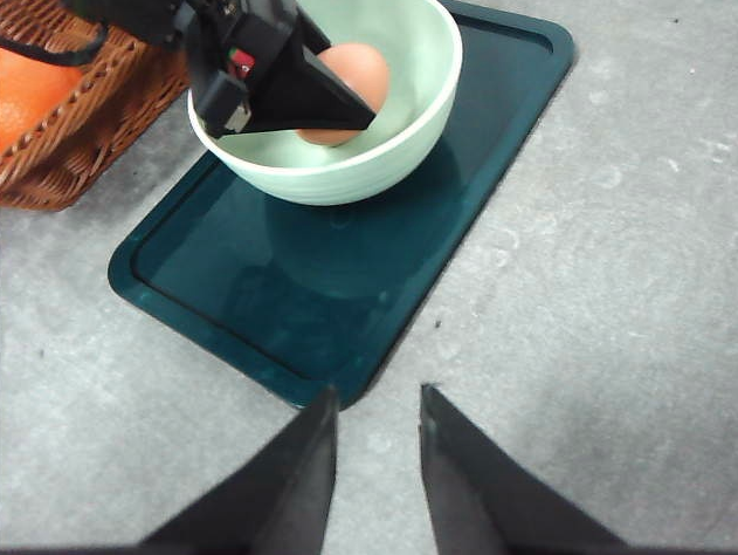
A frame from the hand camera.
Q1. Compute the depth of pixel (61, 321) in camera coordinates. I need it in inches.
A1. Depth: 11 inches.

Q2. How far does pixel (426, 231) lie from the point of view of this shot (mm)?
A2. Estimated at 267 millimeters.

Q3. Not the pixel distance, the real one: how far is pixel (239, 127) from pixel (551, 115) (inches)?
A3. Around 7 inches, point to point.

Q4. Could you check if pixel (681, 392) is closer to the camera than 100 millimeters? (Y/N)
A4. N

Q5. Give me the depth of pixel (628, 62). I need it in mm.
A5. Depth: 303 millimeters.

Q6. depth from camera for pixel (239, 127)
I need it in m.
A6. Estimated at 0.23 meters.

